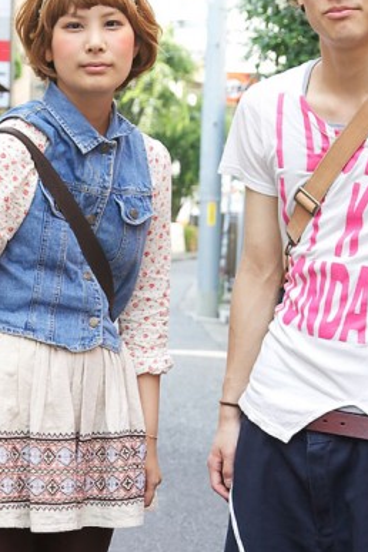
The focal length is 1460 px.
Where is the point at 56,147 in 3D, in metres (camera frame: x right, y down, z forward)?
(-0.25, -0.25, 2.92)

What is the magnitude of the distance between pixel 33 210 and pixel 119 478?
1.87 feet

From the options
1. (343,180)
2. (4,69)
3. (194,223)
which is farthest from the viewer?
(194,223)

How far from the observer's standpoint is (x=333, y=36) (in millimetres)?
2849

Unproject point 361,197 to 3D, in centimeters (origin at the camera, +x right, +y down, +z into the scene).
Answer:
(34, -15, 279)

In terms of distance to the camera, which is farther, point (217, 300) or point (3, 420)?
point (217, 300)

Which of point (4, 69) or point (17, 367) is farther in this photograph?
point (4, 69)

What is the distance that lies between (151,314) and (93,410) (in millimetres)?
306

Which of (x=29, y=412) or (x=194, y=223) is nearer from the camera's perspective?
(x=29, y=412)

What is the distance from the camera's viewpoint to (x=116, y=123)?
10.1 ft

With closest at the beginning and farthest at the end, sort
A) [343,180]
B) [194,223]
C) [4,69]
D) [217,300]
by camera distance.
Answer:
[343,180], [4,69], [217,300], [194,223]

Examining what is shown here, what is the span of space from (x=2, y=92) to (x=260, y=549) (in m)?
13.2

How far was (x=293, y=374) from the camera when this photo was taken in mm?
2869

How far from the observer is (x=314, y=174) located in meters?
2.84

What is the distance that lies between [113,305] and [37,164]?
0.36 meters

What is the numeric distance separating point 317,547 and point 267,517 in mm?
116

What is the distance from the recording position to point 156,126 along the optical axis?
159 ft

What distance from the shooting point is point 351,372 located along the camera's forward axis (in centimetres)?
280

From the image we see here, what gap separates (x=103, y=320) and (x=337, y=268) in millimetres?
487

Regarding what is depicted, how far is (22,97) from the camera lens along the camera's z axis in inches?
1787

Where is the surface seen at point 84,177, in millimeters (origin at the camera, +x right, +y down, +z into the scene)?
(-197, -195, 2941)

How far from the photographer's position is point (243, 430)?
2996mm

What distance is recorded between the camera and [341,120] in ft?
9.47
